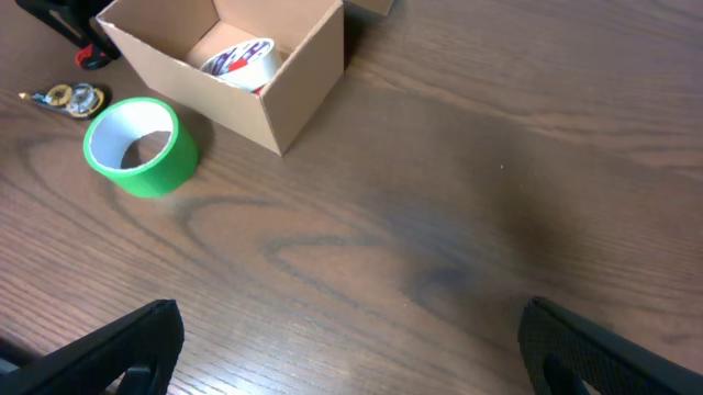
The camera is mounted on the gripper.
The gripper is, relative to the box seen at column 169, row 33 in this image, on the right.
Gripper direction (vertical, image) to get away from the box seen at column 169, row 33: down.
Looking at the gripper, you'd find the green tape roll off to the left in this shot.
In this shot, the vertical image direction of the box seen at column 169, row 33 with respect to the green tape roll is up.
